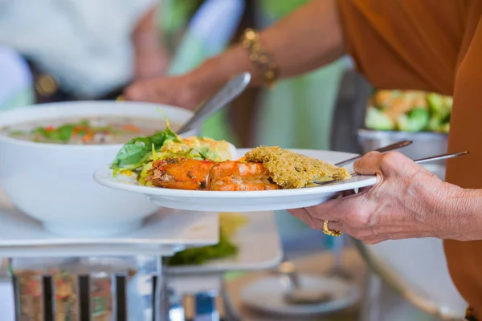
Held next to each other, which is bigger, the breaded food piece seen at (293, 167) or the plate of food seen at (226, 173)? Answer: the plate of food
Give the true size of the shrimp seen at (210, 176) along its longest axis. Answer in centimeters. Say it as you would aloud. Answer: twelve centimetres
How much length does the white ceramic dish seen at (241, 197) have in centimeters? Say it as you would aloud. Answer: twenty-five centimetres
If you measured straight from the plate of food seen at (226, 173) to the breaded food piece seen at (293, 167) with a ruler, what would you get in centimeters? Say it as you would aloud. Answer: six centimetres
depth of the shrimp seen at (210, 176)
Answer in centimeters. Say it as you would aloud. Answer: ninety-three centimetres
